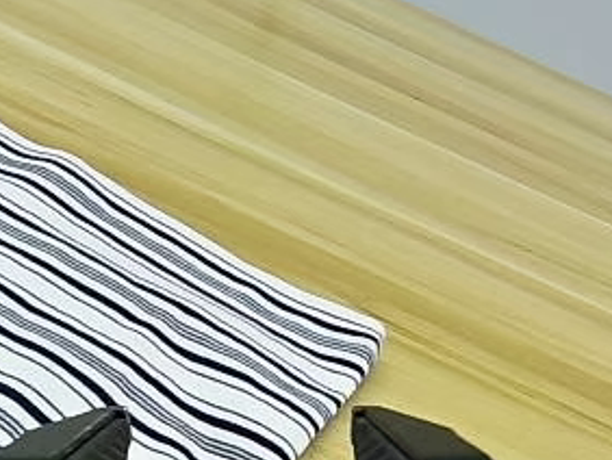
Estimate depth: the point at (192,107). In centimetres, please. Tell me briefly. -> Estimated at 38.7 cm.
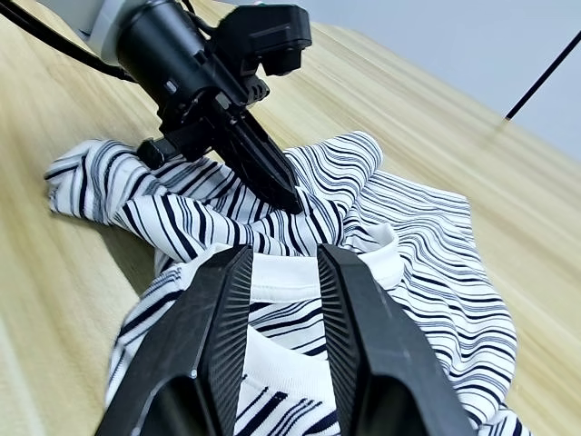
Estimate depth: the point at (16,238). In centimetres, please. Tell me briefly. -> Estimated at 15.4 cm.
